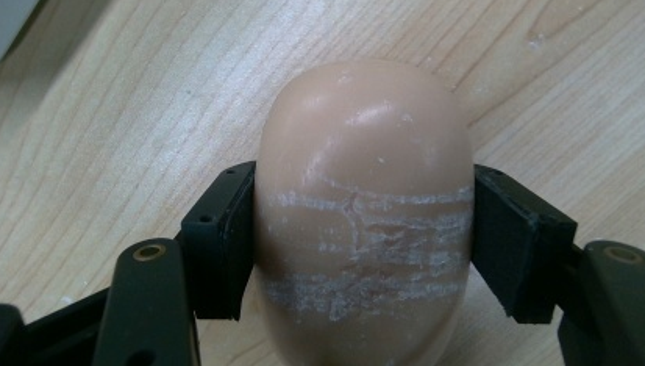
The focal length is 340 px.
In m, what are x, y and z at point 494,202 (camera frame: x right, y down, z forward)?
(0.038, 0.004, 0.075)

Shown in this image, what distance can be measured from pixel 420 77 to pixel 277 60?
4.3cm

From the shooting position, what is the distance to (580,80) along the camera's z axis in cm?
9.4

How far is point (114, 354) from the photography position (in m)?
0.04

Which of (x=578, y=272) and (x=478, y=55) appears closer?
(x=578, y=272)

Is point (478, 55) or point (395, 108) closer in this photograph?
point (395, 108)

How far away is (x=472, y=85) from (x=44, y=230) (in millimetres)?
140

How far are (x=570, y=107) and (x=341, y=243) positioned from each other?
7.9 centimetres

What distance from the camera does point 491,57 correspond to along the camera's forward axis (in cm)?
9.4

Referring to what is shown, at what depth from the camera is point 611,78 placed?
93mm

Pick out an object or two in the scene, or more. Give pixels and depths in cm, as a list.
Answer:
- beige soap bar (366, 205): 6.8 cm

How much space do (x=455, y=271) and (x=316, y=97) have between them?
0.05m

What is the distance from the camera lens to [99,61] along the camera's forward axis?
9.8 cm

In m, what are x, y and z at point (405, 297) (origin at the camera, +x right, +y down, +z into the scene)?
(0.018, 0.025, 0.073)

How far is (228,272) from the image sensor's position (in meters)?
0.07

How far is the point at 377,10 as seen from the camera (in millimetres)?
92

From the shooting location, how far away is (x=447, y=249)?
0.07 m
